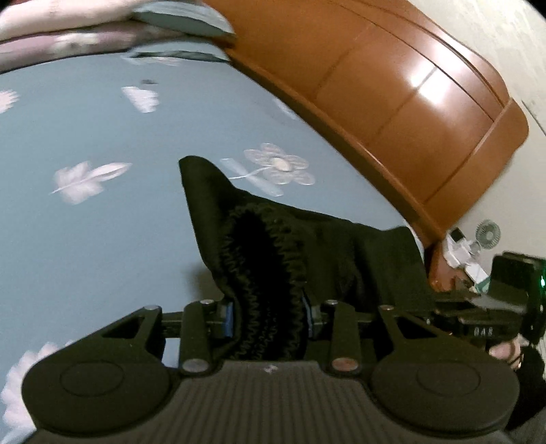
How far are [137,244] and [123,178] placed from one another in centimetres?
11.8

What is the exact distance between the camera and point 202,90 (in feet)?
2.034

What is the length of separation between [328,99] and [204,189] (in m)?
0.779

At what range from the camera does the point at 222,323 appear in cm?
10.3

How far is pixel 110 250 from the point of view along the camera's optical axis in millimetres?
258

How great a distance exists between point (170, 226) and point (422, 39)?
91.4cm

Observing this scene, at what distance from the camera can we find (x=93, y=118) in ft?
1.183

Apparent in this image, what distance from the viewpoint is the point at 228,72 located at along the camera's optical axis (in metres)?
0.817

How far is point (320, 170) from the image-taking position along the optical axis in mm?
638

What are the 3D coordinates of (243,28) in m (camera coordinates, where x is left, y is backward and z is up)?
(0.118, -0.815, 0.852)

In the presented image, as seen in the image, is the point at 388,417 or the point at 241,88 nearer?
the point at 388,417

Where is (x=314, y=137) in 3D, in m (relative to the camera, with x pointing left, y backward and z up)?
(-0.138, -0.769, 0.302)

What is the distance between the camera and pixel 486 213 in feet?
2.222

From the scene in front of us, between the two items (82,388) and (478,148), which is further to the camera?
(478,148)

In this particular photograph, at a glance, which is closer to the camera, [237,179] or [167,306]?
[167,306]

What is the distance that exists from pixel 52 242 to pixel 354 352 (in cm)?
32.2

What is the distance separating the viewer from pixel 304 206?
500 mm
